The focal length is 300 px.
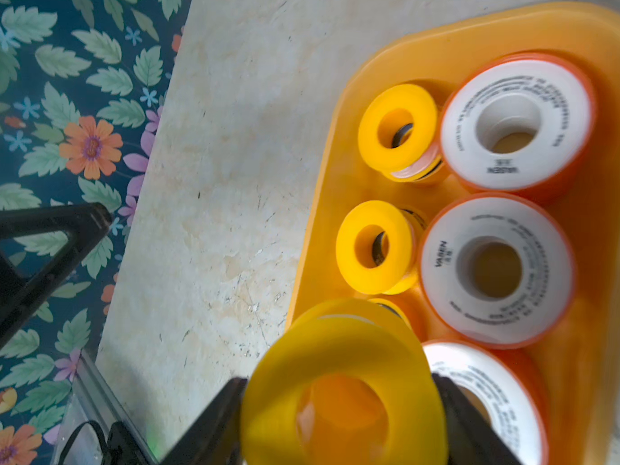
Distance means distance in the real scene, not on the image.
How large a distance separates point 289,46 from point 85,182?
0.45m

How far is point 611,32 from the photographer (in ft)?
0.41

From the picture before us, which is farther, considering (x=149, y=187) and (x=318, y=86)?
(x=149, y=187)

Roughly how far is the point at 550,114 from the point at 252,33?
406 millimetres

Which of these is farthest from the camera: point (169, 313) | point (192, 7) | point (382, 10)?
point (192, 7)

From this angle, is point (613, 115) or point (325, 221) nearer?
point (613, 115)

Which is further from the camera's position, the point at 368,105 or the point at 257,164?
the point at 257,164

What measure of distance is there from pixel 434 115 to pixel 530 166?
2.59 inches

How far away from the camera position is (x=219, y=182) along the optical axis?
1.350 ft

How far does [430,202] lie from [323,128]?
13.7 cm

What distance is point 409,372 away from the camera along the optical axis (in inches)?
2.83

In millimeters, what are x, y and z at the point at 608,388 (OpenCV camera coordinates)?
(110, 53, 106)

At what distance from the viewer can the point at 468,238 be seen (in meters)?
0.15

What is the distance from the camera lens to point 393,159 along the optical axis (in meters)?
0.20

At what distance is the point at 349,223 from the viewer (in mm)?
206

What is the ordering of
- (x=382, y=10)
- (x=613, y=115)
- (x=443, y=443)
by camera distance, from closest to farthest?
(x=443, y=443)
(x=613, y=115)
(x=382, y=10)

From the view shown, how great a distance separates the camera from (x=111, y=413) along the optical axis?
19.21 inches

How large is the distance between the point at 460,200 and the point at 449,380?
0.326 ft

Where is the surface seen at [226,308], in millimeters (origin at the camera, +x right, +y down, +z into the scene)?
(-95, 81, 358)

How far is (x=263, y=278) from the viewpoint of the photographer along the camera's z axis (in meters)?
0.33

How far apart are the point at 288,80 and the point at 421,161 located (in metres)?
0.23

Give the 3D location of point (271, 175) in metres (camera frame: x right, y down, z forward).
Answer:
(-0.042, -0.061, 0.344)

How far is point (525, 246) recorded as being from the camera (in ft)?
0.45
